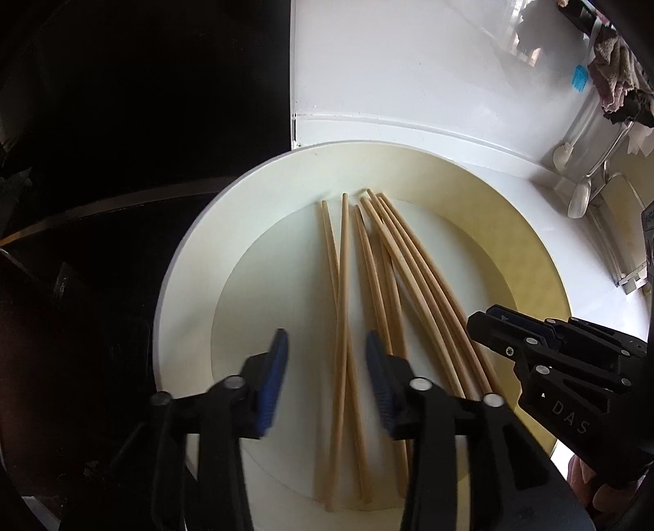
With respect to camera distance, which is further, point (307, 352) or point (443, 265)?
point (443, 265)

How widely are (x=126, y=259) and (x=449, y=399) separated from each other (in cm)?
29.4

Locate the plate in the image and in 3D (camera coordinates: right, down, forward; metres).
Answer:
[192,262], at (-0.080, -0.007, 0.134)

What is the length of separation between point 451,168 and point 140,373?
317 millimetres

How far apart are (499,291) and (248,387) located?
22.2cm

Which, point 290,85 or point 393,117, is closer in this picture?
point 290,85

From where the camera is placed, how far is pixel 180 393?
10.3 centimetres

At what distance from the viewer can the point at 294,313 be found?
0.17 meters

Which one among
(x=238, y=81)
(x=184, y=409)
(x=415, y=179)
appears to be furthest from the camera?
(x=415, y=179)

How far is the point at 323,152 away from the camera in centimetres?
17.6

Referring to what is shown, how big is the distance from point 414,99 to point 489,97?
0.380 ft

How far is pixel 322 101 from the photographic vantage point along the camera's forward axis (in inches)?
9.96

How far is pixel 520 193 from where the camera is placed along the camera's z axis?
0.31 m

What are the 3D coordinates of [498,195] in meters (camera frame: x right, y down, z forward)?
(0.149, -0.067, 0.174)

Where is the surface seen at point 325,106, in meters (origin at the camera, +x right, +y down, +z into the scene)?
(-0.003, -0.204, 0.259)

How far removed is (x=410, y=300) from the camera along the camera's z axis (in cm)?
18.1

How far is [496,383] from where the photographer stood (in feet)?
0.49

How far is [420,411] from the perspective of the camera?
0.219 ft
